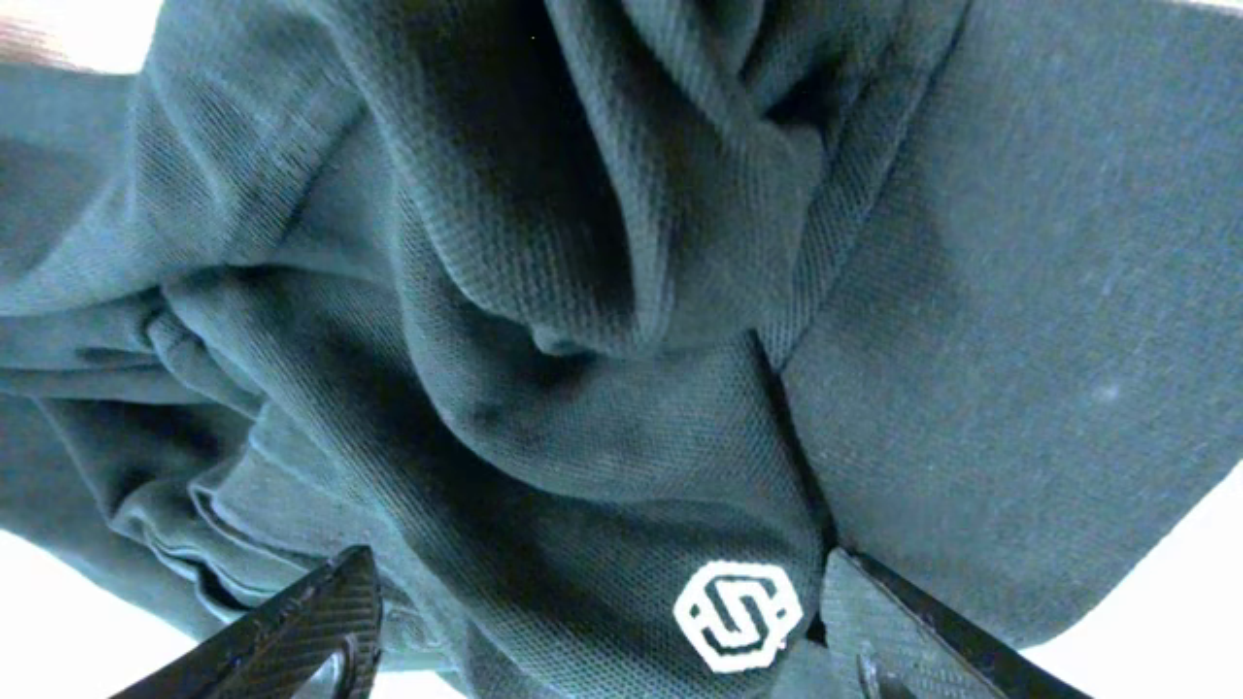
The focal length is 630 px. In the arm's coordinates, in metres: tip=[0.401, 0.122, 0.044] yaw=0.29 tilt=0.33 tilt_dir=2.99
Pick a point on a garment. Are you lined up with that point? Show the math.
Garment: pixel (579, 299)
Going straight down, the gripper lands at: (640, 527)
Offset right in the image ≈ -0.004 m
Offset up in the image ≈ 0.043 m
Image right, in the arm's axes = (cos(yaw), sin(yaw)) = (cos(0.29), sin(0.29)) = (0.958, 0.286)
Image up, in the arm's axes = (-sin(yaw), cos(yaw)) = (-0.286, 0.958)
Move = offset right * image right + offset up * image up = -0.004 * (0.958, 0.286) + 0.043 * (-0.286, 0.958) = (-0.016, 0.040) m
New position = tip + move = (0.401, 0.122) + (-0.016, 0.040) = (0.385, 0.162) m
Distance to move = sqrt((-0.016)^2 + 0.040^2) = 0.043 m
Lined up (within 0.02 m)? 0.043 >= 0.02, so no
